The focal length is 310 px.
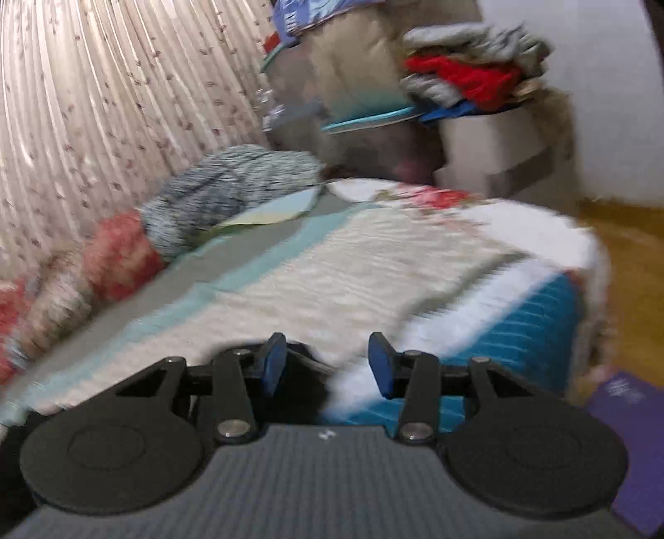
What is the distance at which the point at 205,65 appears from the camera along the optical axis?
1.159m

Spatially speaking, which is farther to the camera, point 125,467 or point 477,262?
point 477,262

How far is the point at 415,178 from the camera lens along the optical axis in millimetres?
681

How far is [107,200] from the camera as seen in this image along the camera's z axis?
116.8 cm

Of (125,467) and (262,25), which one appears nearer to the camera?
(125,467)

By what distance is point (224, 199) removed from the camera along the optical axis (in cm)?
84.4

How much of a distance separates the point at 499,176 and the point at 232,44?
138.7 centimetres

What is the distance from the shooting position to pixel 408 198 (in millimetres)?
528

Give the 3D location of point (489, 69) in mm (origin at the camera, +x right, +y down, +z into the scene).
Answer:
(251, -301, 355)

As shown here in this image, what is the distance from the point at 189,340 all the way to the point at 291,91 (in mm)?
1109

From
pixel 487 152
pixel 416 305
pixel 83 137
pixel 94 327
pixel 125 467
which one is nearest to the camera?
pixel 125 467

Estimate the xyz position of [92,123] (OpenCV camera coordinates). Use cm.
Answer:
(-106.5, -65.3, 100.9)

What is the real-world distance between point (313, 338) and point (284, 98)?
1.259 m

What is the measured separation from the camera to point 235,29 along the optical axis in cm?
114.8

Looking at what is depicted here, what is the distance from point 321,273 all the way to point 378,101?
1.476 ft

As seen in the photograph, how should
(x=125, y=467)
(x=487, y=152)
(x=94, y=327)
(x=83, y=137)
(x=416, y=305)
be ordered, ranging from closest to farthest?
(x=125, y=467) → (x=416, y=305) → (x=487, y=152) → (x=94, y=327) → (x=83, y=137)

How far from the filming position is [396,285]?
0.333m

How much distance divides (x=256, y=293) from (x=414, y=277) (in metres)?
0.231

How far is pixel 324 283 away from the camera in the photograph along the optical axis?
392 millimetres

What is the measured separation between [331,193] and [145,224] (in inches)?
20.96

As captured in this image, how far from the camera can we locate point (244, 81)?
126.9 centimetres

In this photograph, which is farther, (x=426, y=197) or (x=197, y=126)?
(x=197, y=126)

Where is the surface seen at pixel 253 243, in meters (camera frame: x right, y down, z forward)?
(-0.150, -0.048, 0.635)
